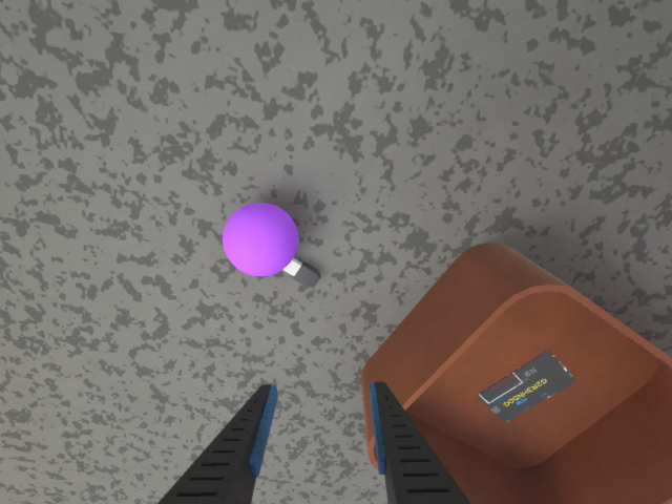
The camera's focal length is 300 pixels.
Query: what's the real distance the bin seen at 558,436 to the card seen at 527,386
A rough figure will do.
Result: 9 cm
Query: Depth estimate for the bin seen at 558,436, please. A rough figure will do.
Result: 34 cm
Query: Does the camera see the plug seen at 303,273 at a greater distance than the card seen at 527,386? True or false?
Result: False
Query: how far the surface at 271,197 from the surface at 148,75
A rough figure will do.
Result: 12 cm
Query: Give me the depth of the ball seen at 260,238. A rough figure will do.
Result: 21 cm
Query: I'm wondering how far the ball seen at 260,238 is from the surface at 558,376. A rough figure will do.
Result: 33 cm
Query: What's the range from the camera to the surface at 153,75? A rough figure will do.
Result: 22 cm
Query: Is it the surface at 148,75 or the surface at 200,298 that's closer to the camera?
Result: The surface at 148,75
